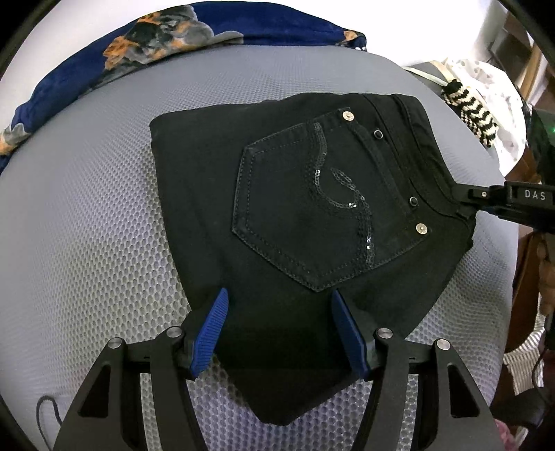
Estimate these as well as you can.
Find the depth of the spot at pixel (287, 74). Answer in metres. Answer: Approximately 0.268 m
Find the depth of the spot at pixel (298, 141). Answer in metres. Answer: Approximately 0.161 m
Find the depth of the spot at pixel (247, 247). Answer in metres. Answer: Approximately 0.138 m
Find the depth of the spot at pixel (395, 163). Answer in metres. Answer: Approximately 0.170 m
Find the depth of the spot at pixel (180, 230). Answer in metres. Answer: Approximately 0.140 m
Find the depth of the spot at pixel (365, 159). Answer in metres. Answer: Approximately 0.166 m
